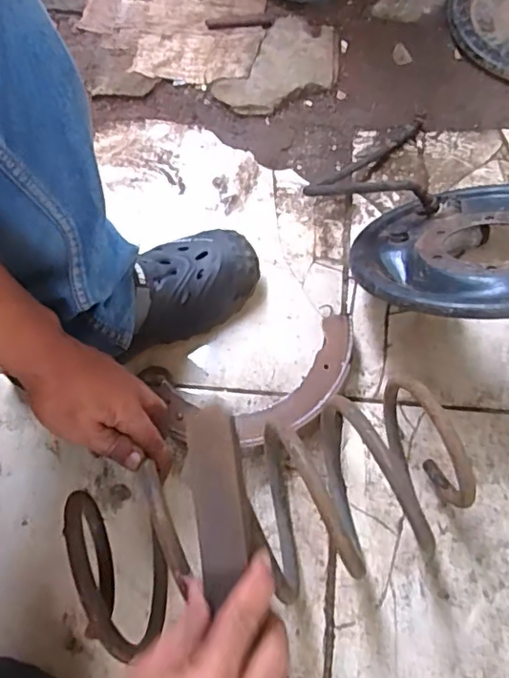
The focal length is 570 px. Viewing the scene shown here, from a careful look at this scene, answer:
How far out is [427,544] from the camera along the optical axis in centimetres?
42.7

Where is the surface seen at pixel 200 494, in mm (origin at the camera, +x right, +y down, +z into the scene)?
(-33, 92, 369)

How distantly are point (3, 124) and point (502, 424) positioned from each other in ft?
1.654

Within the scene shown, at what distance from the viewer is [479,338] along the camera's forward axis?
0.597m

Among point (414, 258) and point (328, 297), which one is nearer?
point (414, 258)

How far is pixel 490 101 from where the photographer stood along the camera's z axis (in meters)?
0.747

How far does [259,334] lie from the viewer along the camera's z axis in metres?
0.632

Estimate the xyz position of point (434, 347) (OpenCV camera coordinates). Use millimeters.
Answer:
(191, 5, 599)

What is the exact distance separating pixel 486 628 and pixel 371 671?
3.94 inches

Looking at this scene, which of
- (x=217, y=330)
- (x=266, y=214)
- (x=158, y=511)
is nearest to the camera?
(x=158, y=511)

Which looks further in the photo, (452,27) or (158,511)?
(452,27)

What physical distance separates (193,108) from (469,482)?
62.5 cm

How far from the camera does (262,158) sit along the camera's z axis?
0.753 metres

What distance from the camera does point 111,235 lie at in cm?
51.5

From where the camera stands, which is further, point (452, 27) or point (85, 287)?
point (452, 27)

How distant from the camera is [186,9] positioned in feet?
2.866

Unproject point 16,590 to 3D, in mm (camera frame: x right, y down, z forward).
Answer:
(-207, 214, 542)

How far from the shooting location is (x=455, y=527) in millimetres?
528

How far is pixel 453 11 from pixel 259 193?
0.446 metres

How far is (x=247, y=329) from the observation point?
0.636 metres

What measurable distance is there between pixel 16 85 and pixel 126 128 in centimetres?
46.3

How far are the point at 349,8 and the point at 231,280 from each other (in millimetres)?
585

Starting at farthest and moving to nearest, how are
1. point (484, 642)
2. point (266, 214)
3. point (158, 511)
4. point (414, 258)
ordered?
point (266, 214) > point (414, 258) > point (484, 642) > point (158, 511)
